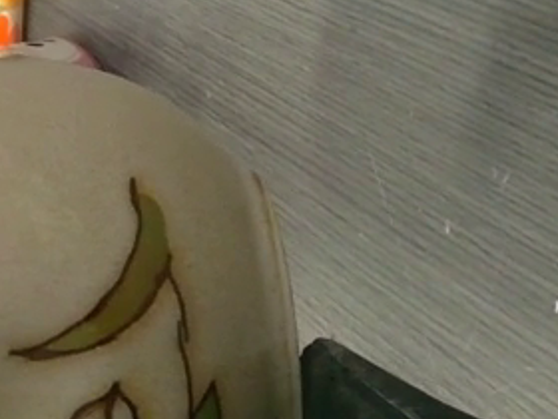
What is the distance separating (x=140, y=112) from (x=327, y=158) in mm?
148

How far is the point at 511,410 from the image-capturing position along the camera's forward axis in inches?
9.62

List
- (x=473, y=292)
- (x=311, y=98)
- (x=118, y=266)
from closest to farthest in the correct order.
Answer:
1. (x=118, y=266)
2. (x=473, y=292)
3. (x=311, y=98)

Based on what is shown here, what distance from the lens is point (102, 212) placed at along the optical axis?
0.12 meters

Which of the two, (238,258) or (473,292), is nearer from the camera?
(238,258)

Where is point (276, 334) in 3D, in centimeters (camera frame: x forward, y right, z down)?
(13.2, -0.1, 1.9)

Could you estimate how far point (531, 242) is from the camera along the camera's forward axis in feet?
0.74

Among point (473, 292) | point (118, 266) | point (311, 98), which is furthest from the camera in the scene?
point (311, 98)

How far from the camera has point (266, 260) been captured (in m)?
0.13

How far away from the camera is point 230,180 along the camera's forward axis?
0.441 ft

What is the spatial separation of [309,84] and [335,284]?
6.4cm

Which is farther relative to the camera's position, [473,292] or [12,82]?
[473,292]

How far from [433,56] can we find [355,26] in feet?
0.09

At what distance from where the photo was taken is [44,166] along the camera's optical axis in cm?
11.7

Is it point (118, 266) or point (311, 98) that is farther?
point (311, 98)

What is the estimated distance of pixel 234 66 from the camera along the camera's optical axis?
300 millimetres

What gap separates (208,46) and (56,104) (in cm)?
18.8

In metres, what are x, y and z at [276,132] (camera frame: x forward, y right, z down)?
(0.291, -0.002, -0.025)

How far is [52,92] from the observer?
0.13 m

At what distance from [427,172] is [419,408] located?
5.56 inches

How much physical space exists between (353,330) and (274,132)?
0.07 metres

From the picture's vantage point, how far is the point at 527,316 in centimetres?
23.4

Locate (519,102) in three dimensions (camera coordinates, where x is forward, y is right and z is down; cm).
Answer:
(22.0, 5.3, -2.4)
